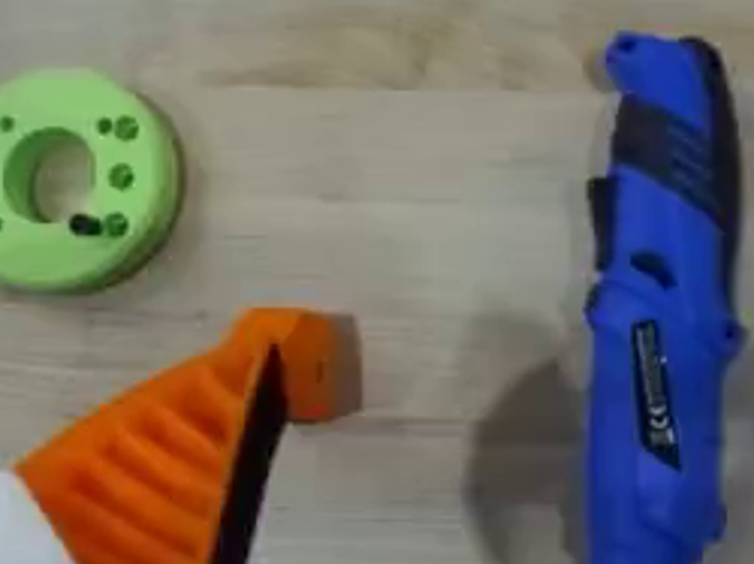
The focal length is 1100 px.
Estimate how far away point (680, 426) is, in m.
0.37
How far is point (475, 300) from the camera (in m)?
0.42
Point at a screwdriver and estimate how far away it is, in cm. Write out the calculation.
Pixel: (668, 194)
Edges: (592, 354), (737, 354)
Apparent size = 737 - 592 = 145 px
Physical size ~ 5.1 cm
Distance = focal length * physical size / apparent size = 1100 * 5.1 / 145 = 38.7 cm
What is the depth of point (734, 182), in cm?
39.6
